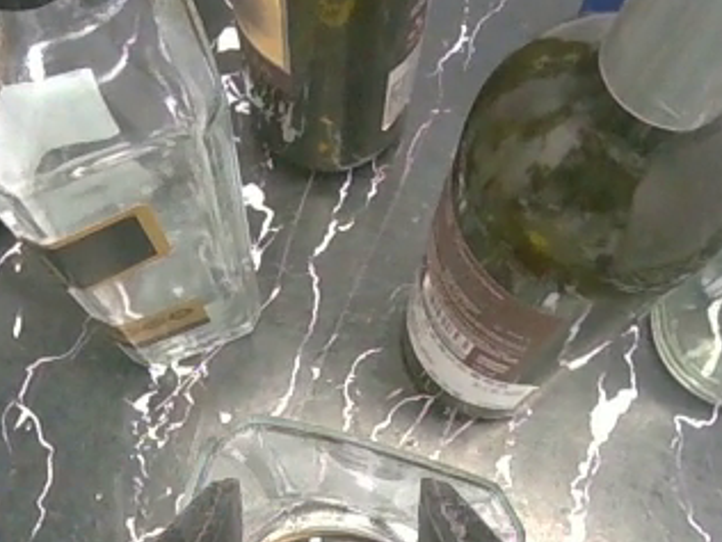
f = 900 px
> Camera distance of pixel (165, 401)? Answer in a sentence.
The distance from the camera to pixel (165, 401) is 15 inches.
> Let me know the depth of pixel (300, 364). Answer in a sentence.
By my estimate, pixel (300, 364) is 16 inches from the camera.
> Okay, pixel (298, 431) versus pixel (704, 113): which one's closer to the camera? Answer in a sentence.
For pixel (298, 431) versus pixel (704, 113), closer to the camera is pixel (704, 113).
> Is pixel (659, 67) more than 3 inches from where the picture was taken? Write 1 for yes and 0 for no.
1
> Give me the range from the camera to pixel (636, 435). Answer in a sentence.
The distance between the camera and pixel (636, 435) comes out to 15 inches.
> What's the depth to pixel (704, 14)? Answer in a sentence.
From where the picture was taken, pixel (704, 14) is about 6 inches away.
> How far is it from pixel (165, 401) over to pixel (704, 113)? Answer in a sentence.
Taking depth into account, pixel (165, 401) and pixel (704, 113) are 11 inches apart.
